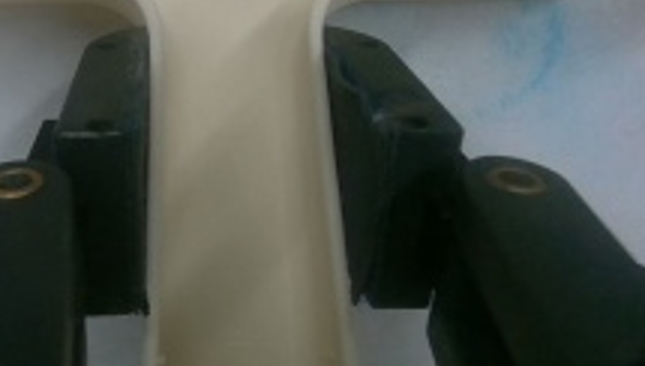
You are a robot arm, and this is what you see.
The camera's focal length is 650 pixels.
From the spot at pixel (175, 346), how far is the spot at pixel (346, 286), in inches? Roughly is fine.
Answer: It's about 1 in.
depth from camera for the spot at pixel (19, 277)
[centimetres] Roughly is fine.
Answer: About 5 cm from the camera.
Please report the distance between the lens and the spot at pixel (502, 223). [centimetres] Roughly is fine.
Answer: It's roughly 6 cm from the lens.
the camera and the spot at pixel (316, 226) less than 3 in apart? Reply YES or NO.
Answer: NO
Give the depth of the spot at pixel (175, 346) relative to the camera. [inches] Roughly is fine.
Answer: Maybe 4 in.
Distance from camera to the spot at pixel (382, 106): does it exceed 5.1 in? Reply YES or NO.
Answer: NO
